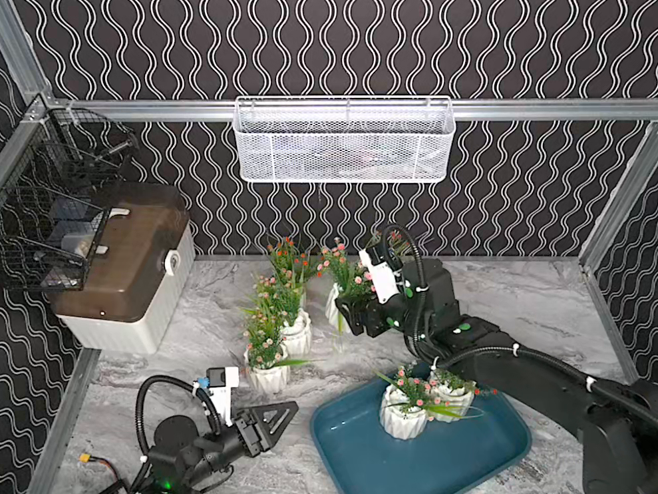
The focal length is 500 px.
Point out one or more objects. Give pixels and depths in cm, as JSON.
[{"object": "brown storage box lid", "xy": [136, 245], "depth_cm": 96.9}]
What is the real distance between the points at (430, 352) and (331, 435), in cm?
33.3
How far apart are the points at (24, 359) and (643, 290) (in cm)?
124.6
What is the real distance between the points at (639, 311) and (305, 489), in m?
0.803
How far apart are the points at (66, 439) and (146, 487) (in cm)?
35.1
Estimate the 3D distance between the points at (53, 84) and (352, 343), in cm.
76.6
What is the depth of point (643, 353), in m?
1.058
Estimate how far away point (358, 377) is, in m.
1.021
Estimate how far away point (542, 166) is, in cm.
107.1
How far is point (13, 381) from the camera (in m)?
0.865
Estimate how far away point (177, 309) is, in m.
1.123
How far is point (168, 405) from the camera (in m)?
0.978
